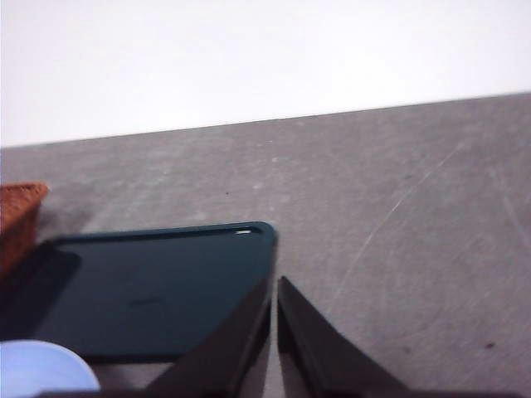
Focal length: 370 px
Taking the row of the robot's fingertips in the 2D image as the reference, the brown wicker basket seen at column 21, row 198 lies above it.
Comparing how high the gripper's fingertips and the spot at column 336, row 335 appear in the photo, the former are higher.
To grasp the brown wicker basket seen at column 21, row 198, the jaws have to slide left.
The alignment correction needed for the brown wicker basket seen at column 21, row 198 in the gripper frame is 28.8 centimetres to the left and 8.5 centimetres down.
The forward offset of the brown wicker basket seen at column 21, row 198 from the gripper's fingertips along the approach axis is 29.8 centimetres.
